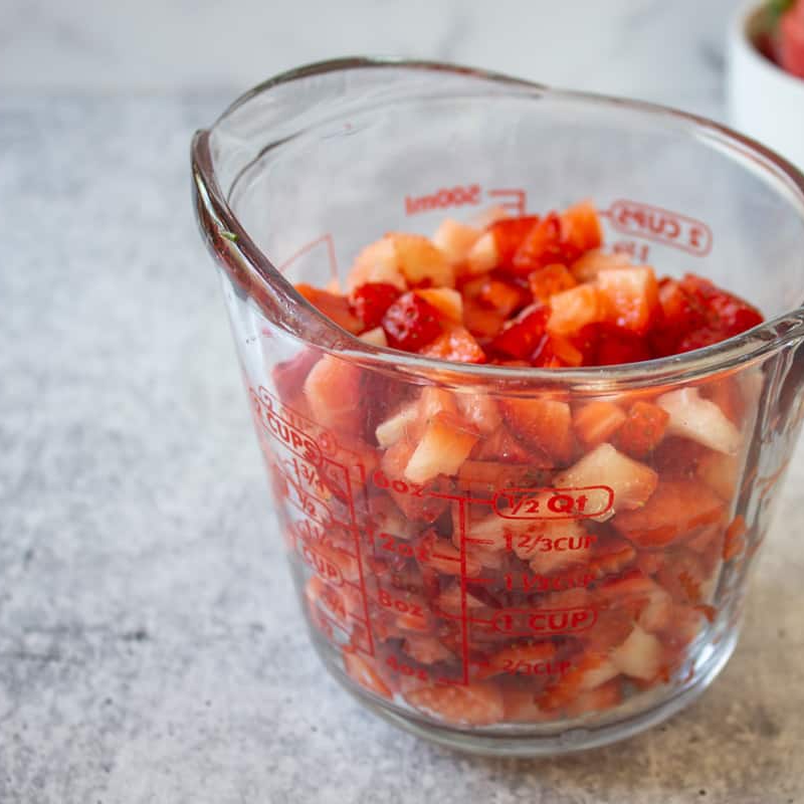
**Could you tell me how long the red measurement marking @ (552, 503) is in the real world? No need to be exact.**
~22 mm

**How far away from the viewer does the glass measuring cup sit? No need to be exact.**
~352 mm

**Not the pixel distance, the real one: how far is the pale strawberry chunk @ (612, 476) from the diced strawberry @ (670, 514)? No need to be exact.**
~17 mm

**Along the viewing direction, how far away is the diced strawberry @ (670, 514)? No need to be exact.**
~360 mm

